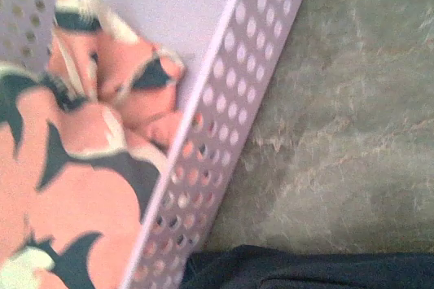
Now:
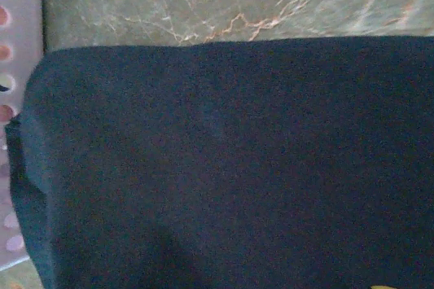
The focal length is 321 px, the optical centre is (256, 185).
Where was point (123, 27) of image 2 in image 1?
[290, 224]
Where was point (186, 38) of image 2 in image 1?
[340, 249]
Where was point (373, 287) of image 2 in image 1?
on the gripper
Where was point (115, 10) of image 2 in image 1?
[287, 211]
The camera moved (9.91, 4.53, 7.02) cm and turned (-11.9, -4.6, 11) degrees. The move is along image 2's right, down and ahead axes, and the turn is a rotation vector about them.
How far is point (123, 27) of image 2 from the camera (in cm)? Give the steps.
Same point in image 1: (290, 224)
Lens distortion: small
With the camera's turn undone = (290, 224) rotated by (11.9, 4.6, -11) degrees = (317, 148)
Parallax in x = 317 - 123 = 194 px
Pixels from centre = 317 - 256 = 61 px
Depth = (focal length × move right - pixels from centre × move ahead) / parallax = (321 × 9.91 - 61 × 7.02) / 194 = (3181.11 - 428.22) / 194 = 2752.89 / 194 = 14.2 cm
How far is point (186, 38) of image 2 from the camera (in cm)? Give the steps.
Same point in image 1: (340, 249)
Lens distortion: small
With the camera's turn undone = (340, 249) rotated by (11.9, 4.6, -11) degrees = (371, 163)
Parallax in x = 371 - 186 = 185 px
Pixels from centre = 371 - 256 = 115 px
Depth = (focal length × move right - pixels from centre × move ahead) / parallax = (321 × 9.91 - 115 × 7.02) / 185 = (3181.11 - 807.3) / 185 = 2373.81 / 185 = 12.8 cm
